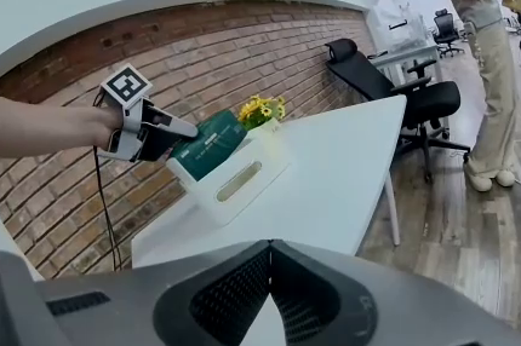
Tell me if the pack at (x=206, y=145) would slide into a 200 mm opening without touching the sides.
Yes
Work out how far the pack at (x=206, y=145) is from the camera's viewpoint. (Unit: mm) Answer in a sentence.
In camera coordinates, the pack at (x=206, y=145) has a depth of 332 mm.
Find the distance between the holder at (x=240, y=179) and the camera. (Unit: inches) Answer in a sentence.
In this image, the depth of the holder at (x=240, y=179) is roughly 14.0 in.
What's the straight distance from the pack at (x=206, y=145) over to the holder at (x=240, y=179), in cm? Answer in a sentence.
The real-world distance between the pack at (x=206, y=145) and the holder at (x=240, y=179) is approximately 9.3 cm.
